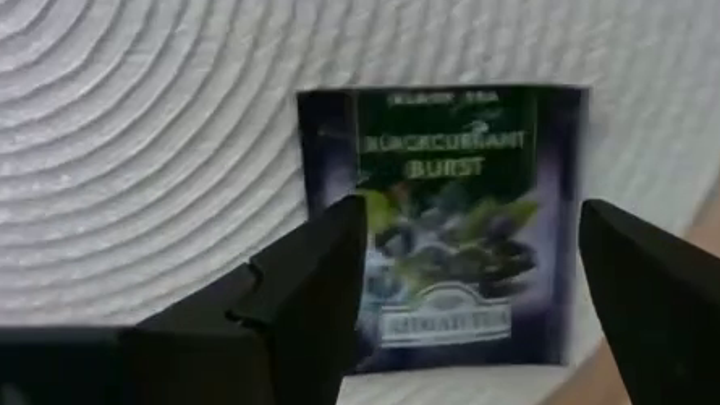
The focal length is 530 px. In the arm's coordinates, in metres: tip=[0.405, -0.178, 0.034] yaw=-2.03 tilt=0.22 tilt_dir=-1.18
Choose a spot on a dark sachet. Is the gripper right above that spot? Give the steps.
Dark sachet: at (442, 227)
Where the gripper would land: (469, 201)
Error right in the image ≈ -0.006 m
Error up in the image ≈ -0.006 m
Image right, in the arm's axes = (cos(yaw), sin(yaw)) = (cos(-2.03), sin(-2.03)) = (-0.443, -0.896)
Image up, in the arm's axes = (-sin(yaw), cos(yaw)) = (0.896, -0.443)
Move = error right × image right + error up × image up = -0.006 × (-0.443, -0.896) + (-0.006) × (0.896, -0.443) = (-0.003, 0.008) m
New position = tip + move = (0.405, -0.178) + (-0.003, 0.008) = (0.402, -0.170) m
Length of the move = √((-0.003)² + 0.008²) = 0.009 m
Lined up (within 0.02 m)? 0.009 < 0.02, so yes
